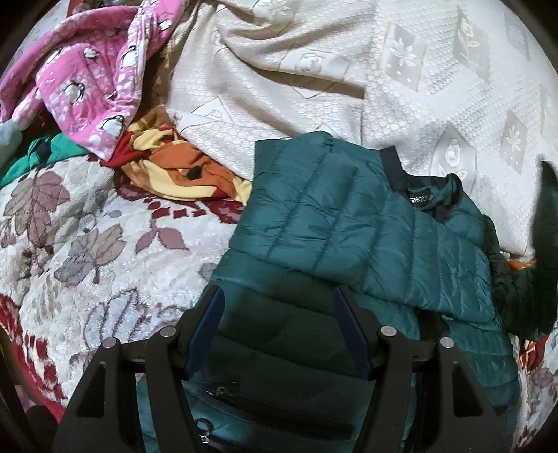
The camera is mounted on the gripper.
Operator: Quick one: depth of the surface at (408, 170) (centimetres)? Return JSON.
Robot: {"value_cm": 29.4}
Operator: distance from camera to the surface at (442, 118) (centimetres)? Return JSON.
Robot: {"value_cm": 24.1}
Operator: Does the gap between the lens and the surface at (110, 327) exceed 10 cm? Return JSON.
Robot: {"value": true}
Operator: between the surface at (198, 97) and the surface at (242, 413) which is further from camera
Return JSON.
Robot: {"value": "surface at (198, 97)"}
Operator: Can you tell how far the surface at (260, 102) is from the camera (centimetres)? Return JSON.
Robot: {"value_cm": 30.4}
Operator: Give the depth of the surface at (303, 156) relative to the camera. Answer in centimetres. Return JSON.
Robot: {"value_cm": 25.0}
Operator: how far away is the surface at (303, 156) from the surface at (110, 327)
Answer in centimetres. Return JSON.
Robot: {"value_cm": 28.7}
